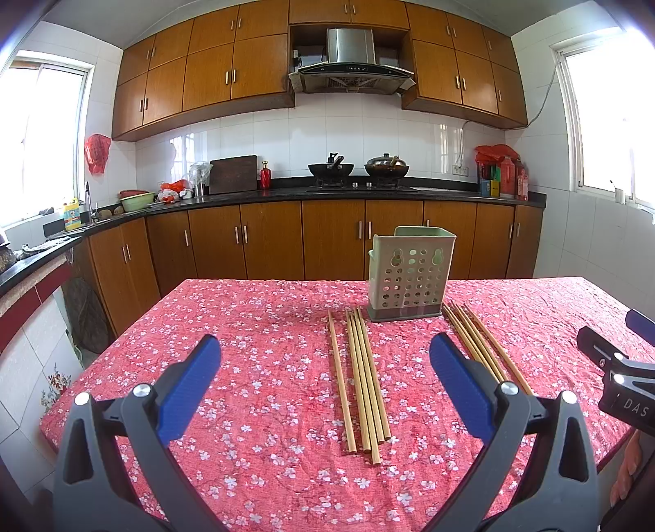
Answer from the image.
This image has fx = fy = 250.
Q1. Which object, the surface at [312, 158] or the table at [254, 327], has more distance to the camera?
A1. the surface at [312, 158]

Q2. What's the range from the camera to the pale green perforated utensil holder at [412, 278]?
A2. approx. 1.2 feet

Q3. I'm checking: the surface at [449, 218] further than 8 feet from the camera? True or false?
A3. false

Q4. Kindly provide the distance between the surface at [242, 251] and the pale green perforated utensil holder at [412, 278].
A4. approx. 4.5 feet

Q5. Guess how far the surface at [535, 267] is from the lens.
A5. approx. 5.3 feet

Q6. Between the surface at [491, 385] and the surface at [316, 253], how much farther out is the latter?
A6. approx. 4.9 feet

